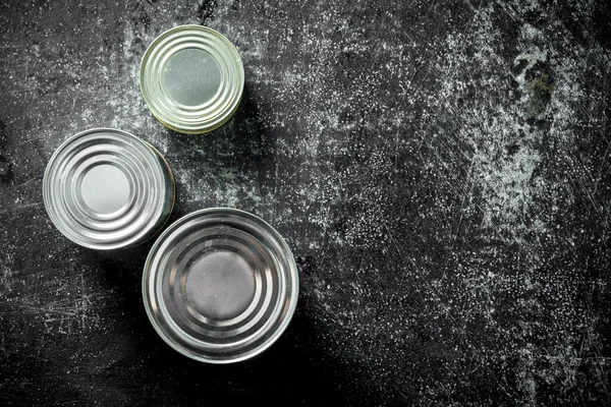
Input: Does the gold-toned tin can at 191,78 have a width larger than 9.4 centimetres?
Output: no
Input: I want to know how far the gold-toned tin can at 191,78 is from the camera. Roughly is fine.
Output: Its depth is about 49 centimetres.
